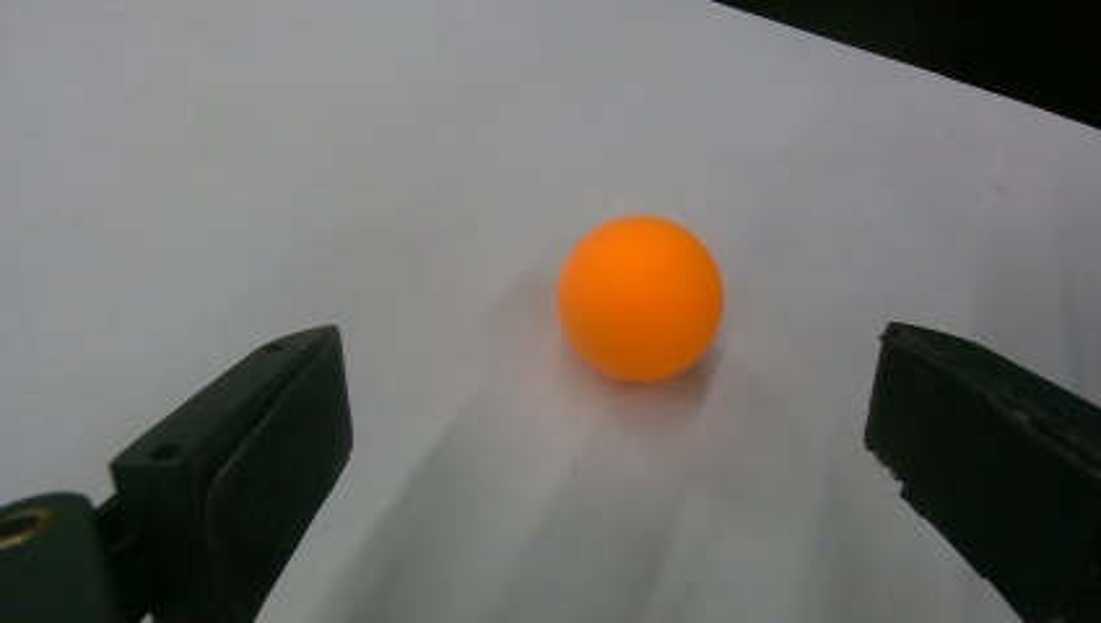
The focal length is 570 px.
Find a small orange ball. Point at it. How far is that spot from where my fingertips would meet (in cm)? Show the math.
Where the fingertips would meet: at (598, 349), depth: about 11.4 cm
Small orange ball: at (640, 299), depth: about 12.2 cm
Forward = object depth - fingertip depth = 12.2 - 11.4 = 0.8 cm
Right of the fingertips: about 1.0 cm
Down from the fingertips: about -1.0 cm
Straight-line distance = sqrt(forward^2 + right^2 + down^2) = sqrt(0.8^2 + 1.0^2 + (-1.0)^2) = 1.6 cm
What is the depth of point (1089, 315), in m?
0.18
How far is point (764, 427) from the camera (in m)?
0.14
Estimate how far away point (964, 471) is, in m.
0.07
